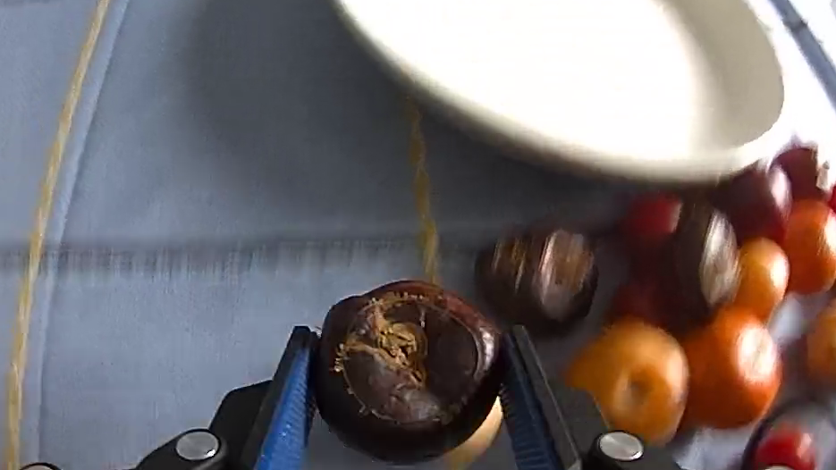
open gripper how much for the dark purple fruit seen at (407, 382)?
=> Roughly 0.035 metres.
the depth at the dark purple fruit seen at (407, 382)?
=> The camera is 0.106 metres from the dark purple fruit seen at (407, 382).
